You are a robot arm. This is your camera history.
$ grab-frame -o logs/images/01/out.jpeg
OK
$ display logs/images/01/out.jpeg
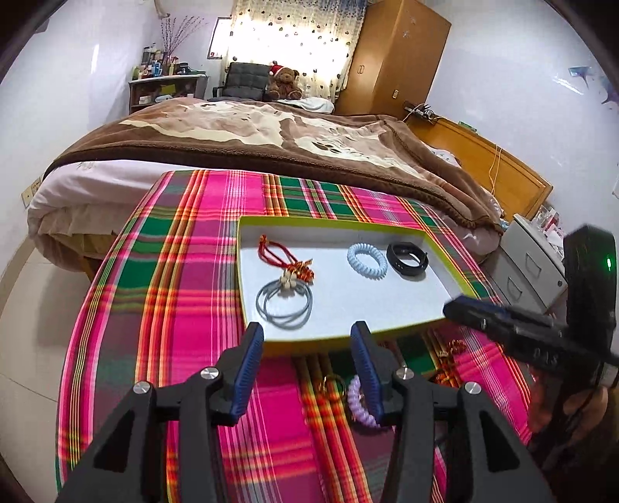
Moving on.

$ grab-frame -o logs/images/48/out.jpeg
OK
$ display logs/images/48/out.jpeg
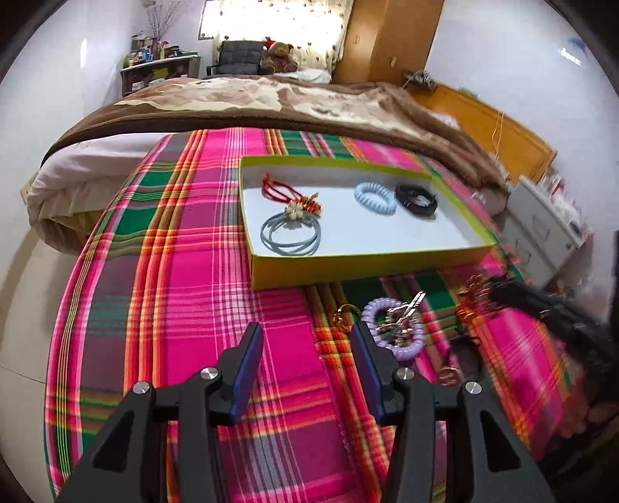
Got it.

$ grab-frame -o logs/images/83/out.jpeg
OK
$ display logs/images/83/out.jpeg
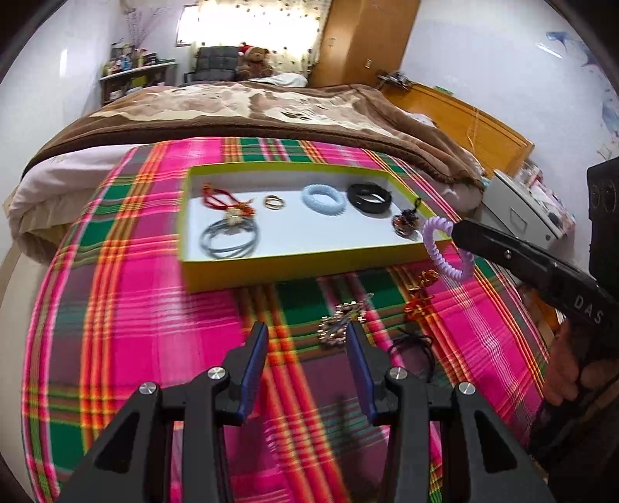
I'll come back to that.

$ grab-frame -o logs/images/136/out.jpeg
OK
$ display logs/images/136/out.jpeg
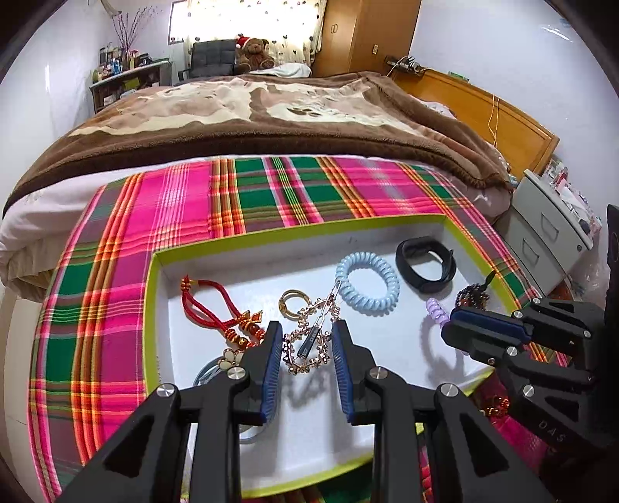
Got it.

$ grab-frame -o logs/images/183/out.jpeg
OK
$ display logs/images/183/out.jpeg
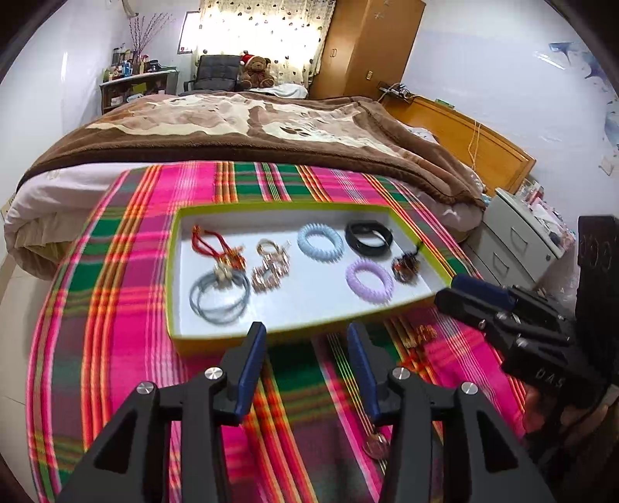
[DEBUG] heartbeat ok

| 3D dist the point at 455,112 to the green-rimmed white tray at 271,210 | 167.1 centimeters. |
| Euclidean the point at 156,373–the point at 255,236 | 17.0 centimeters. |
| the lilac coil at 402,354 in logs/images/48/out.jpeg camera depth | 14.3 centimeters. |
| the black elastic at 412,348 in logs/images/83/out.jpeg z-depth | 17.1 centimeters. |
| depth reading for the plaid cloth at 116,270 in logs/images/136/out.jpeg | 15.9 centimeters. |
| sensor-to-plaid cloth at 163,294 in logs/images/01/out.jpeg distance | 18.8 centimeters. |
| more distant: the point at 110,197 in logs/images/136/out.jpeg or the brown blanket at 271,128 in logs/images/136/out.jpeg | The brown blanket at 271,128 in logs/images/136/out.jpeg. |
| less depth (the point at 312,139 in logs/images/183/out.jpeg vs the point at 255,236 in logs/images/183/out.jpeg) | The point at 255,236 in logs/images/183/out.jpeg. |
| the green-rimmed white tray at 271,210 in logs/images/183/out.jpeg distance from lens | 26.2 centimeters. |
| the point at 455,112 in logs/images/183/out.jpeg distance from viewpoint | 111.4 centimeters. |
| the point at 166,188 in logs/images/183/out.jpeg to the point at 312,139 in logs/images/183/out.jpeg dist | 68.2 centimeters. |
